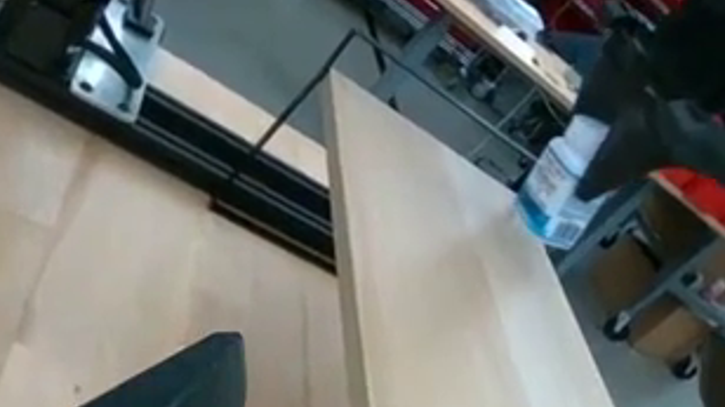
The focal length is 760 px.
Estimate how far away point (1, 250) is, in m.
0.414
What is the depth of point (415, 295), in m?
0.374
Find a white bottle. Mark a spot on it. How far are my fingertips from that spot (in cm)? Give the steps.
Where the fingertips would meet: at (472, 359), depth ≈ 10.9 cm
White bottle: at (554, 212), depth ≈ 51.5 cm
Forward = object depth - fingertip depth = 51.5 - 10.9 = 40.6 cm
Right of the fingertips ≈ 9.5 cm
Down from the fingertips ≈ -3.0 cm
Total distance = √(forward² + right² + down²) = √(40.6² + 9.5² + (-3.0)²) = 41.8 cm
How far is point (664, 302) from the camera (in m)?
3.554
